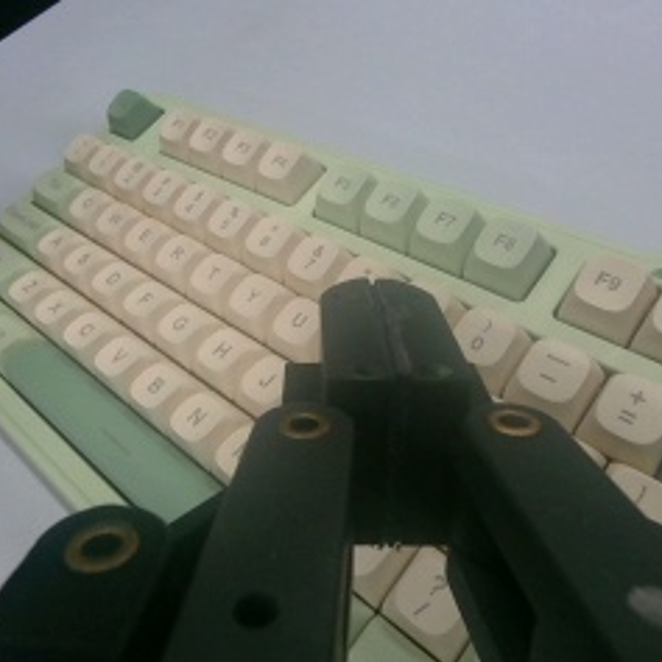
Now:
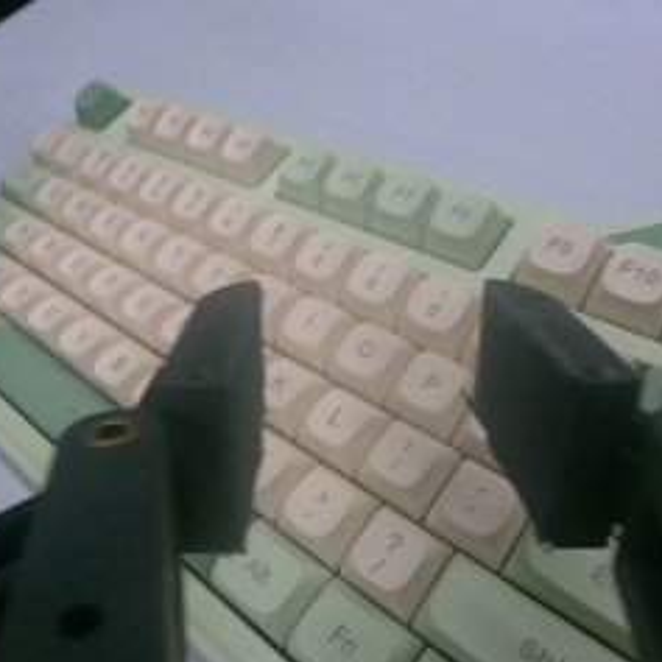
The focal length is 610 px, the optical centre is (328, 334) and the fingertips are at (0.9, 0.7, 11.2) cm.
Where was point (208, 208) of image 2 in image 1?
[244, 226]
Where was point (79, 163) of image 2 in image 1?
[113, 174]
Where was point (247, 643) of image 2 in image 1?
out of view
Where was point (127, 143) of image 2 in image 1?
[159, 155]
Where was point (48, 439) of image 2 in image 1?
[86, 462]
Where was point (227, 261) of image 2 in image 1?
[264, 282]
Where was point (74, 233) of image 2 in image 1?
[108, 247]
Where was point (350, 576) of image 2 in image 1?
[392, 616]
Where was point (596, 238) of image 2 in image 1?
[645, 274]
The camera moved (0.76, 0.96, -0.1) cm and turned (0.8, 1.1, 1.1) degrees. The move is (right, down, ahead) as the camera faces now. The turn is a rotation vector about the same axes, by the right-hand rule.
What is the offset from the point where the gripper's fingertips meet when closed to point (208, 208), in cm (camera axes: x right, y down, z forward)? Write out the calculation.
Same point in image 1: (244, 226)
Lens distortion: small
Corrected for the turn = (244, 226) rotated by (-0.8, -1.1, -1.1) degrees = (230, 236)
Parallax in y = 236 − 208 = 28 px
Pixels from centre = 236 − 334 = -98 px
Depth = (focal length × move down − pixels from centre × move ahead) ÷ parallax = (610 × 0.96 − (-98) × (-0.1)) ÷ 28 = (585.6 − 9.8) ÷ 28 = 575.8 ÷ 28 = 20.6 cm
Right of the camera = (x − centre x) × depth ÷ focal length = (208 − 328) × 20.6 ÷ 610 = -4.1 cm
Down from the camera = (y − centre y) × depth ÷ focal length = (208 − 334) × 20.6 ÷ 610 = -4.3 cm
From the fingertips = (right, down, depth) − fingertips = (-4.1, -4.3, 20.6) − (0.9, 0.7, 11.2) = (-5.0, -5.0, 9.4) cm
If I closed now, would that point be between the fingertips? no
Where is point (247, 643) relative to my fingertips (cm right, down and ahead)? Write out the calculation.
Same point in image 1: out of view, so can't triangulate
Estimated depth ≈ 12.7 cm
Right of the camera = (x − centre x) × depth ÷ focal length = (247 − 328) × 12.7 ÷ 610 = -1.7 cm
Down from the camera = (y − centre y) × depth ÷ focal length = (643 − 334) × 12.7 ÷ 610 = 6.4 cm
From the fingertips = (right, down, depth) − fingertips = (-1.7, 6.4, 12.7) − (0.9, 0.7, 11.2) = (-2.6, 5.7, 1.5) cm
If I closed now, would that point be between the fingertips? no
